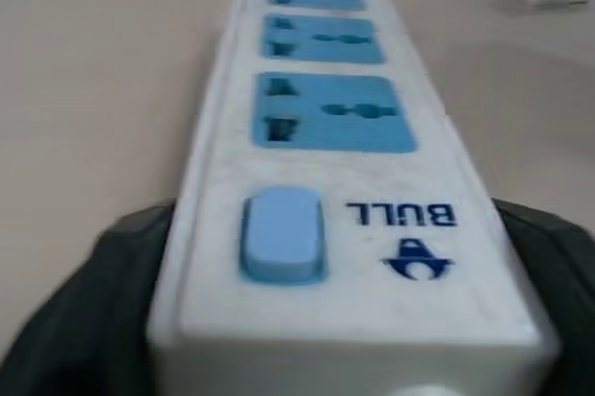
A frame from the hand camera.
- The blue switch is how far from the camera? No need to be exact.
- ~8 cm
